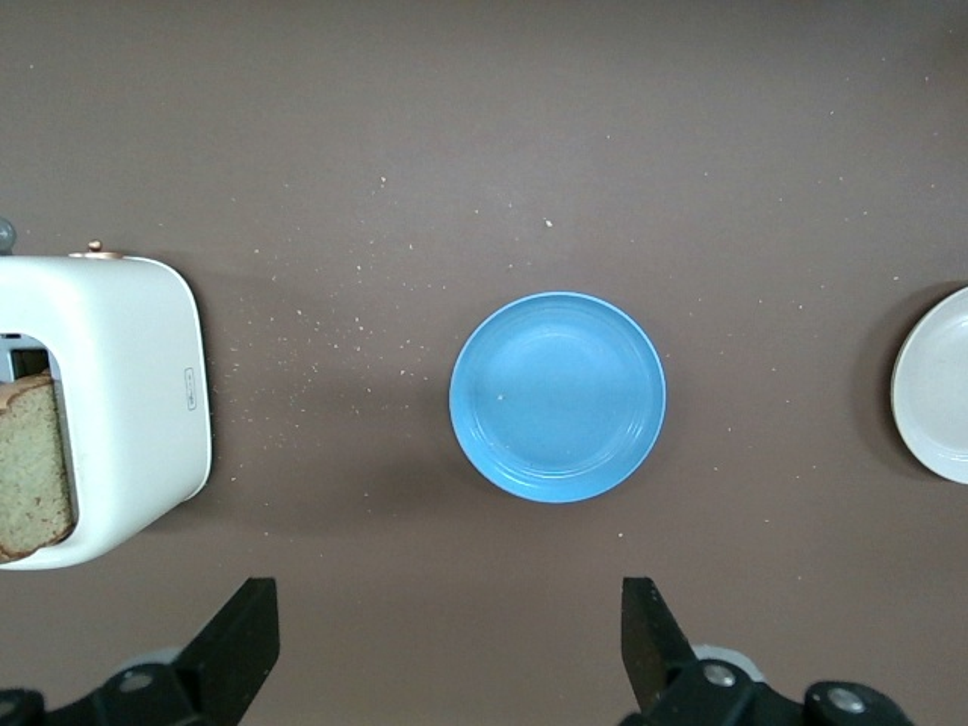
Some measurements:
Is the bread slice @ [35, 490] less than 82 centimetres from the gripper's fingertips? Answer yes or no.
Yes.
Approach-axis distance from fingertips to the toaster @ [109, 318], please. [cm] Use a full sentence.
Along the tool axis, the toaster @ [109, 318] sits beyond the tool tip by 25.6 centimetres.
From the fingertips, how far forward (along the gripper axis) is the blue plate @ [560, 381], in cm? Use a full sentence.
The gripper's remaining advance to be level with the blue plate @ [560, 381] is 39.2 centimetres.
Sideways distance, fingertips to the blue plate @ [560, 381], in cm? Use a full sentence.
The horizontal offset in the image from the tool tip to the blue plate @ [560, 381] is 7.7 centimetres right.
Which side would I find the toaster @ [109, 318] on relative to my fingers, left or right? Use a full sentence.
With the gripper as reference, the toaster @ [109, 318] sits to the left.
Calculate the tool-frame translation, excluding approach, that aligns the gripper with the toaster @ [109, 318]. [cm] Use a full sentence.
The alignment correction needed for the toaster @ [109, 318] in the gripper's frame is 26.0 centimetres left and 7.6 centimetres up.
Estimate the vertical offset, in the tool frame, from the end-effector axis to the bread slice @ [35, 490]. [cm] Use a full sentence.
The TCP, moving up or down in gripper coordinates to center on the bread slice @ [35, 490], needs to go 3.6 centimetres down.
